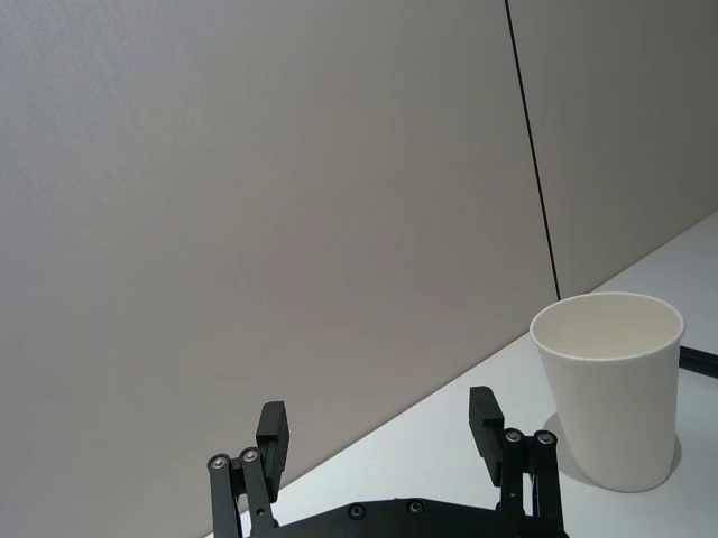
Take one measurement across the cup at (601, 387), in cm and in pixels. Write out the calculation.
Actual size ~ 12.2 cm
Edges: (594, 481), (610, 293)
Size in pixels = sqrt((610 - 594)**2 + (481 - 293)**2) = 189 px
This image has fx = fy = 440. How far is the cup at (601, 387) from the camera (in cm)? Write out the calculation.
Distance = focal length * actual size / size in pixels = 440 * 12.2 / 189 = 28.4 cm
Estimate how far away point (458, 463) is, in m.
0.350
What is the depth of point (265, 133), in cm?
33.6
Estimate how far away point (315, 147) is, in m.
0.356
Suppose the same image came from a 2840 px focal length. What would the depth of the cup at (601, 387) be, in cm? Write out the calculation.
Distance = focal length * actual size / size in pixels = 2840 * 12.2 / 189 = 183.3 cm
